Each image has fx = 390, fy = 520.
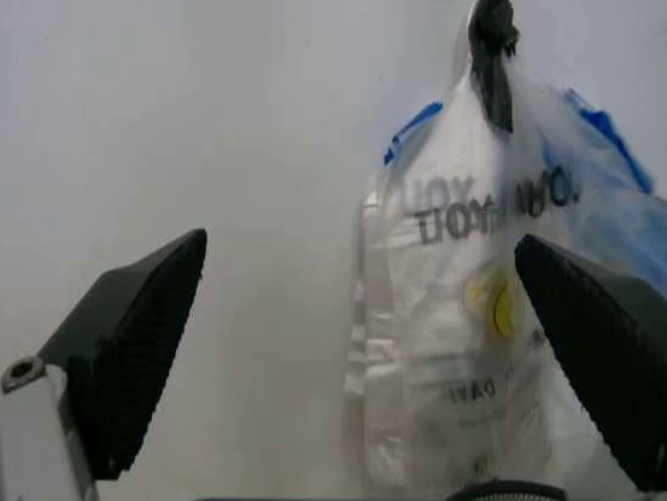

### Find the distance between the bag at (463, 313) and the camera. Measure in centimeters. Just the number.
43.3

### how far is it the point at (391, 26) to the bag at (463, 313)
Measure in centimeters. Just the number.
25.5

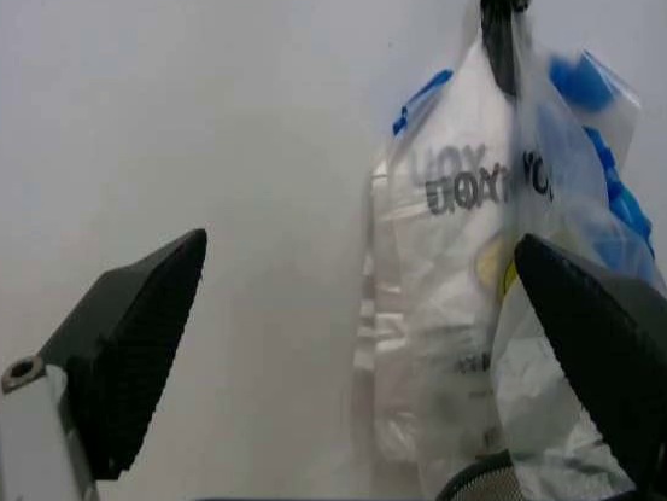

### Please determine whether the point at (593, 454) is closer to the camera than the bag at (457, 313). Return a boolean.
True

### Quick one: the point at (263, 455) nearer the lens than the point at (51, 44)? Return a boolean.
False

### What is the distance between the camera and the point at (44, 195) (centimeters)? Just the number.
39.9

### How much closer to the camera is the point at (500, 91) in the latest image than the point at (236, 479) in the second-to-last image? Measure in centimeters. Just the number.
7.6

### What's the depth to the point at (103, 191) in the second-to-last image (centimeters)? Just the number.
41.5

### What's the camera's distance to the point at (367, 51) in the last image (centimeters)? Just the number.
43.3

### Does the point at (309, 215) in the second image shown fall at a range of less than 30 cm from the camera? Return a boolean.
False

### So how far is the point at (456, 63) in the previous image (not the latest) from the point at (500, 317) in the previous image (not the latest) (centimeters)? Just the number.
22.8

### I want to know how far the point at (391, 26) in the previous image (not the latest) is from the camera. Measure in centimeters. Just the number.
44.2

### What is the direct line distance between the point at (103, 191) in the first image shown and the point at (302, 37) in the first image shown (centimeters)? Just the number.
25.1

